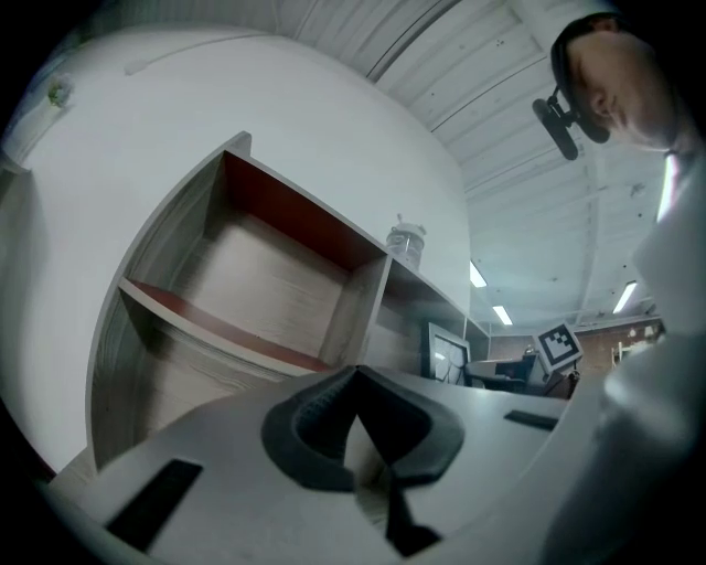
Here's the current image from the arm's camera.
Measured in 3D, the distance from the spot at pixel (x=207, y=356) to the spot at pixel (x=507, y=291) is 364.5 centimetres.
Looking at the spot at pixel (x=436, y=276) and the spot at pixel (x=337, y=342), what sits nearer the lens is the spot at pixel (x=337, y=342).
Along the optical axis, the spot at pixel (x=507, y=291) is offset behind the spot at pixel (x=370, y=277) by 203.9 centimetres.
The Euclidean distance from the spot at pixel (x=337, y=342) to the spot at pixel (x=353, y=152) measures 56.0 centimetres.
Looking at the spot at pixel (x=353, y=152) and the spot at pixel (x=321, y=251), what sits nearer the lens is the spot at pixel (x=321, y=251).
